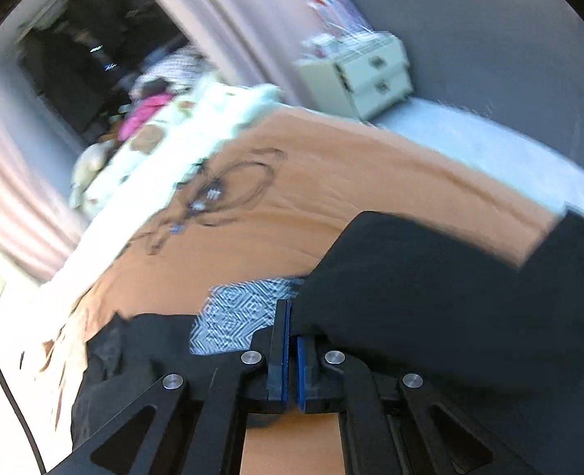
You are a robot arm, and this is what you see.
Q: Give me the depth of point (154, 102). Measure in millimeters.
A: 1372 mm
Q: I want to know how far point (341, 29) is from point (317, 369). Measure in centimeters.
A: 169.8 cm
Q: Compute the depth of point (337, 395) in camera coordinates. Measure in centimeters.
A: 6.8 cm
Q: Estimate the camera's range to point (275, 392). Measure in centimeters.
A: 7.0 cm
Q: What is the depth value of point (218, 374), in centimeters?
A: 7.1 cm
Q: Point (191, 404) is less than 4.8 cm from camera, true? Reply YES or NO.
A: NO
